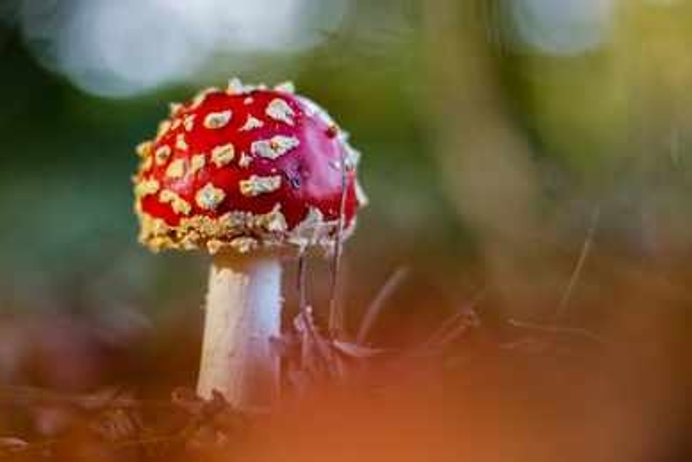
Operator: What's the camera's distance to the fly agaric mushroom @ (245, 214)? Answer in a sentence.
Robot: The image puts the fly agaric mushroom @ (245, 214) at a depth of 16.0 centimetres.
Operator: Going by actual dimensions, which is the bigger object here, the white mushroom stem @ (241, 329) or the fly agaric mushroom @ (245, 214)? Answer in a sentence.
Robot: When sizing up the white mushroom stem @ (241, 329) and the fly agaric mushroom @ (245, 214), the larger one is the fly agaric mushroom.
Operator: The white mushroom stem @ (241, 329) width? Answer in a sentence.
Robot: Side to side, the width of the white mushroom stem @ (241, 329) is about 2.4 centimetres.
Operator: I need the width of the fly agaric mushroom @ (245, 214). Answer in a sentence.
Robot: A grasp on the fly agaric mushroom @ (245, 214) requires a jaw opening of about 6.6 centimetres.
